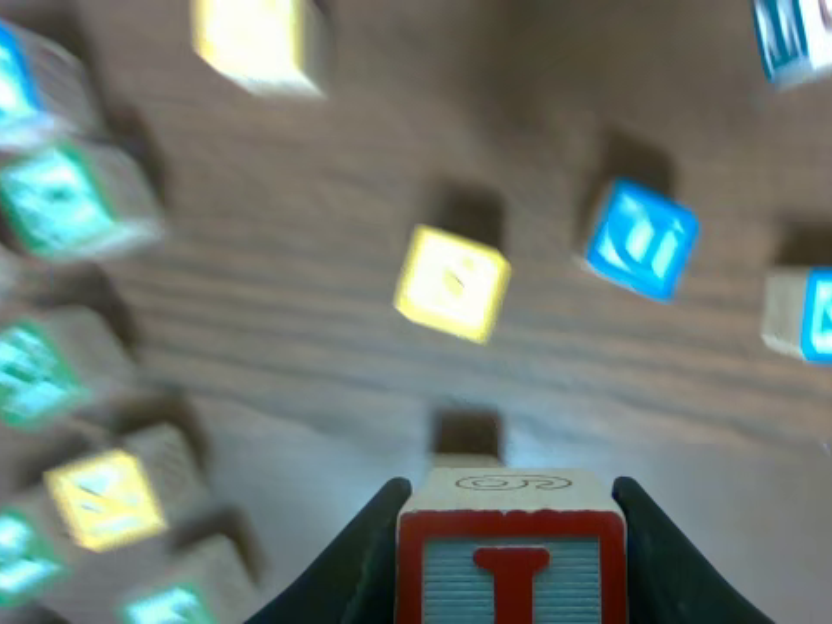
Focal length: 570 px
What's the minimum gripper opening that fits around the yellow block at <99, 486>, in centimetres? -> Roughly 3.3 centimetres.
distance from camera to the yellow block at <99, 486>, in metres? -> Roughly 0.196 metres.
